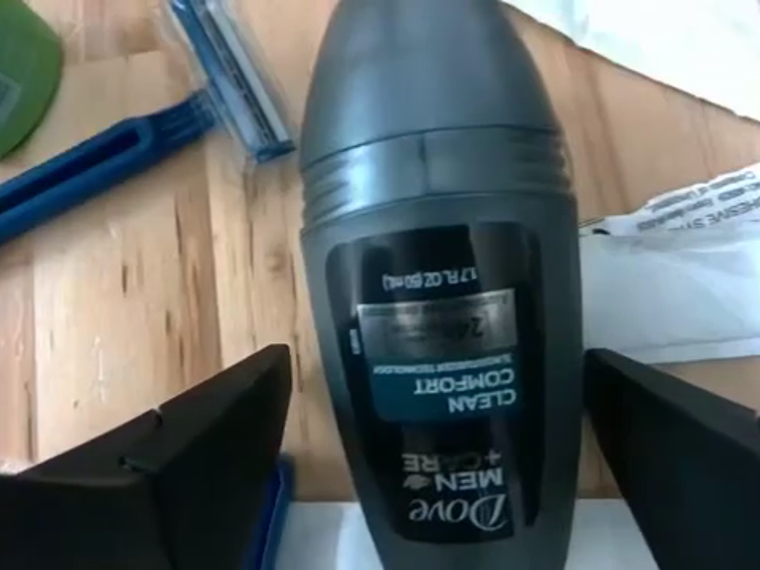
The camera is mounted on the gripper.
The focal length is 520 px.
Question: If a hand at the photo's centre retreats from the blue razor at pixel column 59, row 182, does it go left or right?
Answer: right

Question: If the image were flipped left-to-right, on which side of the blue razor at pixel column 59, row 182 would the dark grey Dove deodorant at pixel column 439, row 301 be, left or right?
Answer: left

